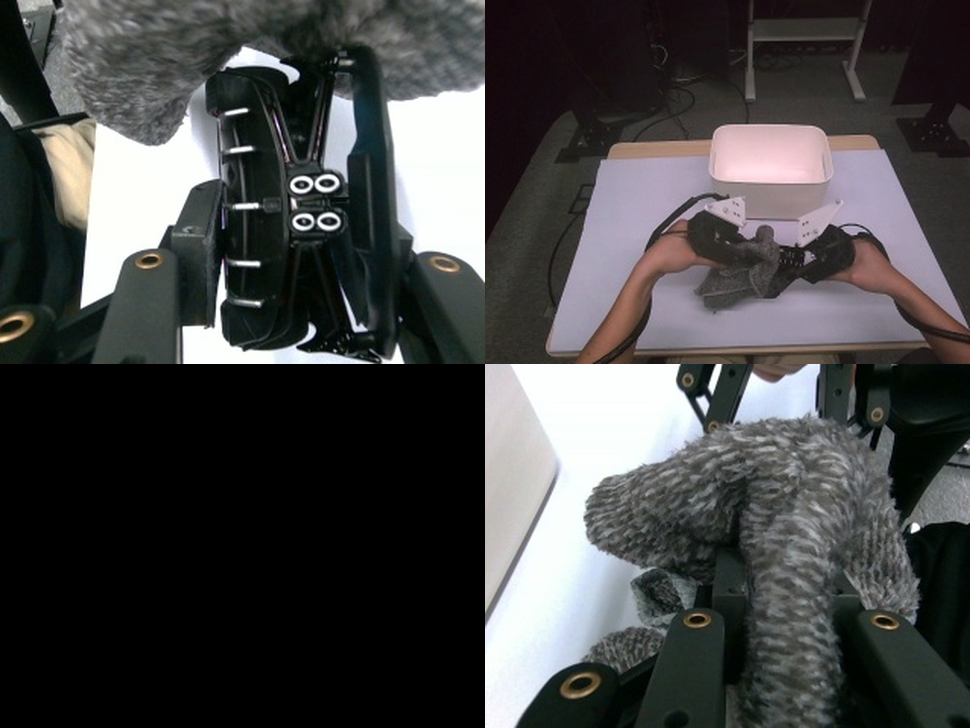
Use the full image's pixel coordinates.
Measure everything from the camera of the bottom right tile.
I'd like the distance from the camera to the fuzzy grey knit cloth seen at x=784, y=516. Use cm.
7.9 cm
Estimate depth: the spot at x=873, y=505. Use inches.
3.5 in
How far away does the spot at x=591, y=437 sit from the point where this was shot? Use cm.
31.4 cm
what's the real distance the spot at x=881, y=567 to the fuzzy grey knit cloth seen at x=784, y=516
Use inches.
1.5 in
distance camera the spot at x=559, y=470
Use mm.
295 mm
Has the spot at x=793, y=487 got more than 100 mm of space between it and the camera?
nope
